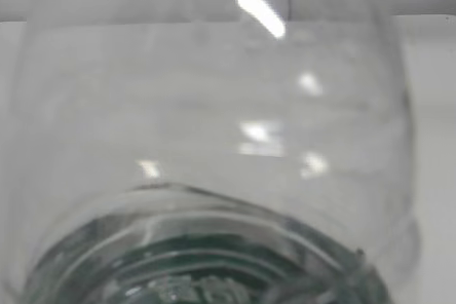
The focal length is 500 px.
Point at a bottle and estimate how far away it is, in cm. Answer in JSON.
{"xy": [212, 130], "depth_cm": 34.4}
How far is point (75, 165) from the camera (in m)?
0.309
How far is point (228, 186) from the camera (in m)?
0.285
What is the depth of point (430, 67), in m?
0.449
